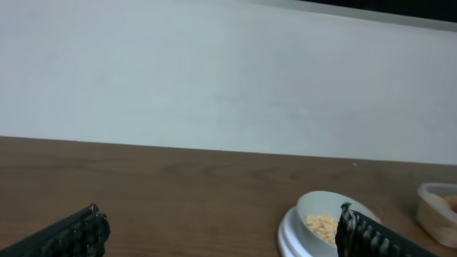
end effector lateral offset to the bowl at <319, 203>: right 15 centimeters
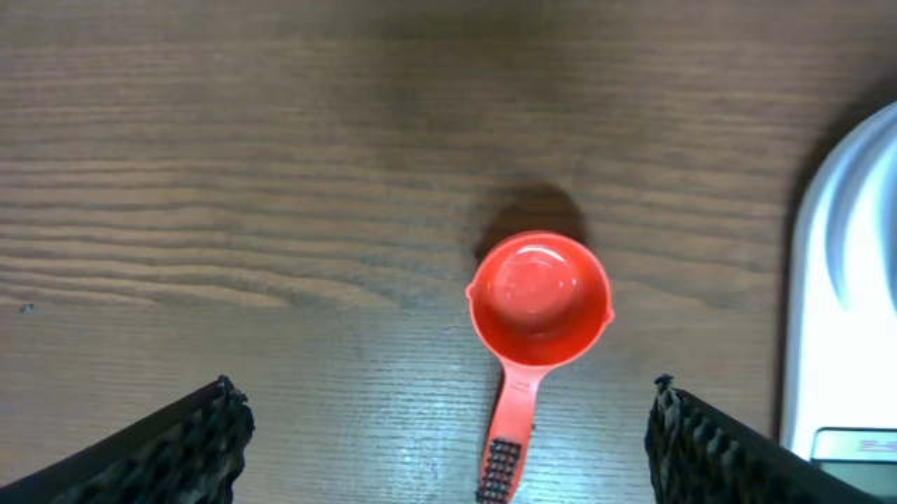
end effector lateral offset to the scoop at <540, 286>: right 4 centimeters
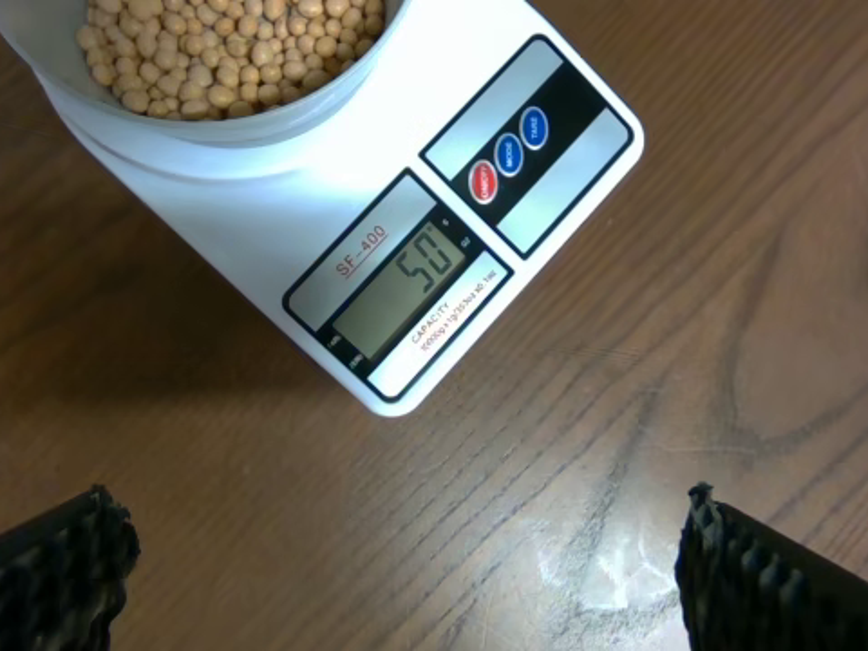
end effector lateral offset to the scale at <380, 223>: left 1 centimeter
